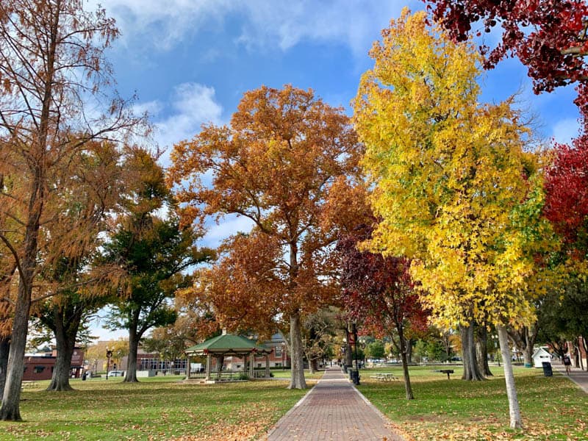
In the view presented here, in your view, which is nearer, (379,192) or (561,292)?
(561,292)

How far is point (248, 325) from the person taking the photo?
73.7 feet

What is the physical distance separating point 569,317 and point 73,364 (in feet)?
281

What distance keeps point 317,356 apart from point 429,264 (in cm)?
4115

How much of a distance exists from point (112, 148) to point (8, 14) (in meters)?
4.60

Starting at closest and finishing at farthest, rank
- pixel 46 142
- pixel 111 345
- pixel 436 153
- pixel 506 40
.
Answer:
pixel 506 40 → pixel 436 153 → pixel 46 142 → pixel 111 345

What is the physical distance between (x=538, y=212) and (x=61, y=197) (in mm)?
12742

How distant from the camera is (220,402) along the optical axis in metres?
16.1

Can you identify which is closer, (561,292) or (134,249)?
(561,292)

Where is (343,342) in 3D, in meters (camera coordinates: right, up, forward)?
(6.80, -16.78, 54.41)

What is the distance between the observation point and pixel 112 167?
1231 cm

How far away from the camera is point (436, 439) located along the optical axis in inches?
281

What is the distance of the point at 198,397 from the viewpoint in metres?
19.0

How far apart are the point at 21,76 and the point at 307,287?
14131 mm

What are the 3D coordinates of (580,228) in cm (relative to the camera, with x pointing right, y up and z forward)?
(719, -21, 996)

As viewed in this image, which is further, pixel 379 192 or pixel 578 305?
pixel 578 305

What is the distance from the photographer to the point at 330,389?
20797 mm

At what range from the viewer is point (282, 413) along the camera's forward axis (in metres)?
11.8

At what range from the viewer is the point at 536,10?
15.9ft

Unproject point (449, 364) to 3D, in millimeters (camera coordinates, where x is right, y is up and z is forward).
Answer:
(25315, -23519, 64625)

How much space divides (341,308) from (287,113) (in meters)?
11.9

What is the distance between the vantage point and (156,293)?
102 ft

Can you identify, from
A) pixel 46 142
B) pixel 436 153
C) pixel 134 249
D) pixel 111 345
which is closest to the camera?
pixel 436 153
